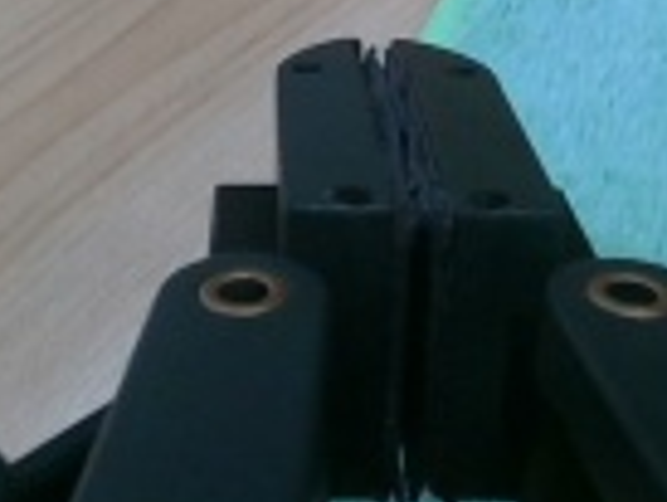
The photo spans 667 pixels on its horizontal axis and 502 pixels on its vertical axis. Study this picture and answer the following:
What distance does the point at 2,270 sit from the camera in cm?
15.9

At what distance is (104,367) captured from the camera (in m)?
0.153

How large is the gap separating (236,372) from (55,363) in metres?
0.091

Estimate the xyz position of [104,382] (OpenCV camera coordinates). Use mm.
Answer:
(-33, 18, 152)

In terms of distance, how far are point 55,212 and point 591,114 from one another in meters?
0.087

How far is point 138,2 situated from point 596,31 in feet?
0.258

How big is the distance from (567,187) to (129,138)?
0.230 feet

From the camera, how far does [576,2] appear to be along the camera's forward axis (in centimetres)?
18.1

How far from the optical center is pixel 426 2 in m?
0.180

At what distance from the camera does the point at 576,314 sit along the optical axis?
7.6 cm

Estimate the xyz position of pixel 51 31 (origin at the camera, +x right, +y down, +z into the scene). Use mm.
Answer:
(-48, -37, 176)

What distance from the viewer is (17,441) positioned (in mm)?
149

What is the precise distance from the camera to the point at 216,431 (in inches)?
2.52

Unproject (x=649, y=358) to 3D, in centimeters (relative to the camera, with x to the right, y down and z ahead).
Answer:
(2.1, 0.7, 7.2)

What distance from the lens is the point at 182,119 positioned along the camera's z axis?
170mm

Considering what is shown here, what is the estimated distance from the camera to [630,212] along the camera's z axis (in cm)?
16.6

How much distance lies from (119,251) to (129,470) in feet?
0.338
